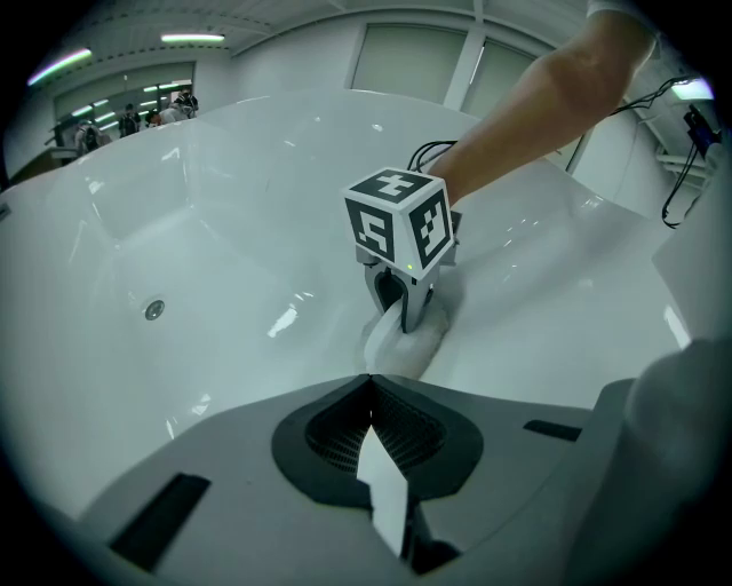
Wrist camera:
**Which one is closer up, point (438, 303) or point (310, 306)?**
Point (438, 303).

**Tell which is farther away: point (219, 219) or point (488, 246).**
Point (219, 219).

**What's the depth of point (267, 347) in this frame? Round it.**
14 inches.

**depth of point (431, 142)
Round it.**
8 inches.

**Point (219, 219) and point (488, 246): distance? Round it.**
31 inches.

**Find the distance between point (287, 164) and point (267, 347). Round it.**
16 inches.

